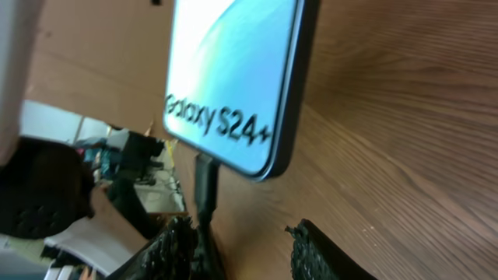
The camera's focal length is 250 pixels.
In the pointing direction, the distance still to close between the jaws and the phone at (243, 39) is 0.9 cm.
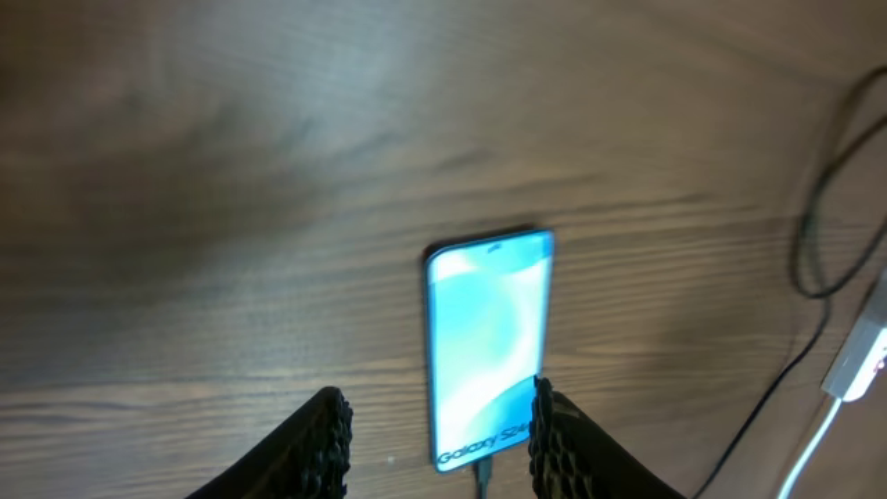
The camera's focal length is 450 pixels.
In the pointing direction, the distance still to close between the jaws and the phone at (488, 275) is 14.0 cm.
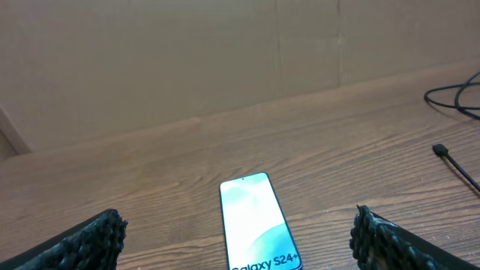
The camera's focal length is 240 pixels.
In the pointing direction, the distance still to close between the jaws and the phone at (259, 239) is 12.2 cm.
